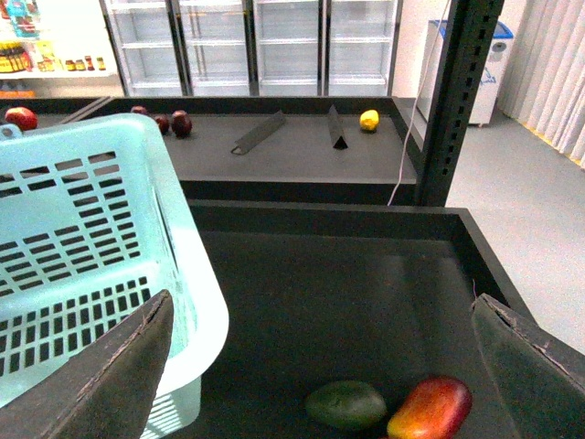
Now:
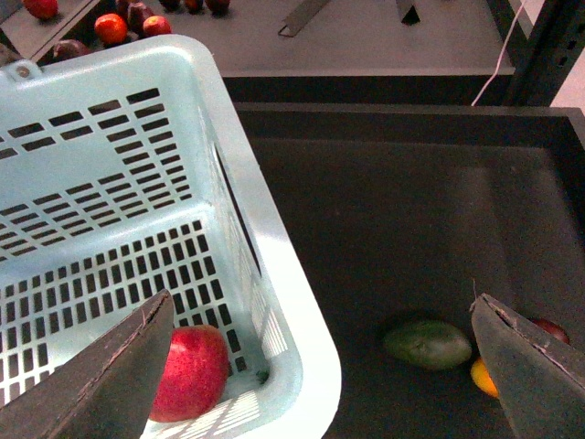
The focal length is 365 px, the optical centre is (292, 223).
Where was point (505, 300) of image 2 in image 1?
[419, 364]
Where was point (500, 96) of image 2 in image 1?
[409, 200]
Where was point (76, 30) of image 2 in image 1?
hidden
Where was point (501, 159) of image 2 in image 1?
[413, 249]
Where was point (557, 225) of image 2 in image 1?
[460, 300]
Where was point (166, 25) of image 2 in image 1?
hidden
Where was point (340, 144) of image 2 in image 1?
[278, 237]
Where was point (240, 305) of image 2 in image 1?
hidden
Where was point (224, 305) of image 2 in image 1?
hidden
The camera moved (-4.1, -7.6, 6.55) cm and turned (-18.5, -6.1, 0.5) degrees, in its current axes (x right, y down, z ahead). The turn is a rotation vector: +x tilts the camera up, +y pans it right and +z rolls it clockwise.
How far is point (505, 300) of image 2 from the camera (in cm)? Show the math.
Same point in image 1: (419, 364)
Lens distortion: small
Without the rotation = (419, 364) rotated by (18.5, 6.1, -0.5) degrees = (455, 242)
Parallax in y = 242 - 300 = -58 px
Pixels from centre = 242 - 223 = 19 px
Depth = (focal length × move down - pixels from centre × move ahead) / parallax = (365 × (-7.6) - 19 × 6.55) / (-58) = (-2774 - 124.45) / (-58) = -2898.45 / (-58) = 50.0 cm
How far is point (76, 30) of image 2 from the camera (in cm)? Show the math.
Same point in image 1: hidden, so can't triangulate
Estimated depth ≈ 107.0 cm
